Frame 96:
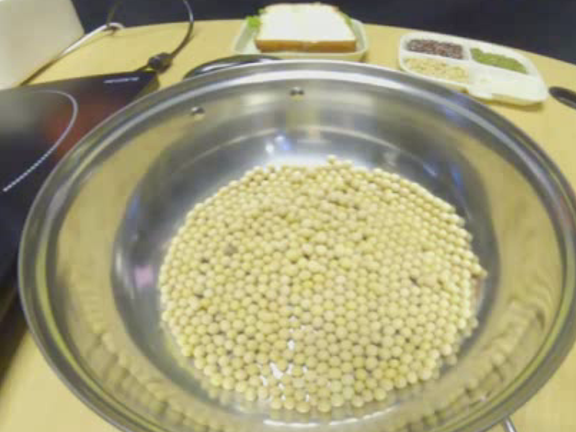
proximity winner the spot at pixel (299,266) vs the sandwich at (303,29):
The spot at pixel (299,266).
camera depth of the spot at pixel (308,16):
0.534 m.
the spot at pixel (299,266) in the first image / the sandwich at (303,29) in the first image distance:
0.376 m.
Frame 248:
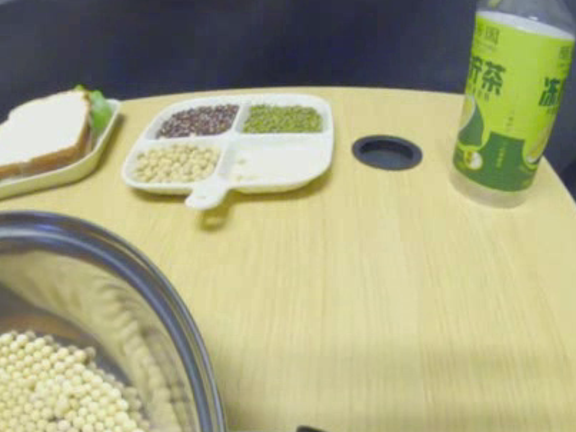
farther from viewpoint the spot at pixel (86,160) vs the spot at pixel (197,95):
The spot at pixel (197,95).
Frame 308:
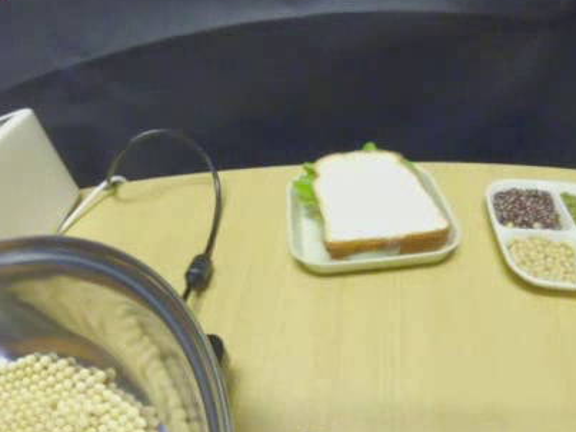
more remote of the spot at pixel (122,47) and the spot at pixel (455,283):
The spot at pixel (122,47).
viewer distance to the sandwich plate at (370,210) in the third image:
0.395 m.
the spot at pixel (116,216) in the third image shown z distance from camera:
0.527 m.
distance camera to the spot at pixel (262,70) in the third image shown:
0.585 m.
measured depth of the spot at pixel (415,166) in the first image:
0.300 m.
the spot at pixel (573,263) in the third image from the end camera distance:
0.188 m.
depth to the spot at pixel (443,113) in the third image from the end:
0.282 m.
